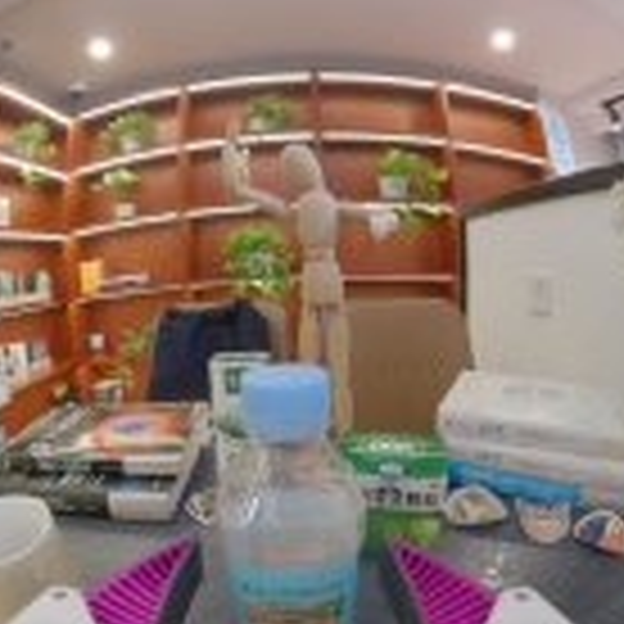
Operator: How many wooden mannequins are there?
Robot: Just one
Operator: distance the capped bottle @ (291,544) and the spot at pixel (2,336)
(in centimeters)
Robot: 229.5
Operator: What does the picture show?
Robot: A gripper's two purple-ridged fingers reach toward a blue-capped bottle on a table with books, boxes and a wooden mannequin, in front of shelves with plants.
Operator: Based on this photo, what's the distance between the spot at pixel (232,260) and the wooden mannequin @ (314,237)? (in centimeters)
Robot: 187.7
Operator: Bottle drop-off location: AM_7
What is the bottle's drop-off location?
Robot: AM_7
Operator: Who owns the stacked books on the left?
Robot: Can't tell from the photo
Operator: I'm checking: the wooden mannequin @ (314,237) further than 70 centimeters from the camera? Reply YES or NO.
Robot: NO
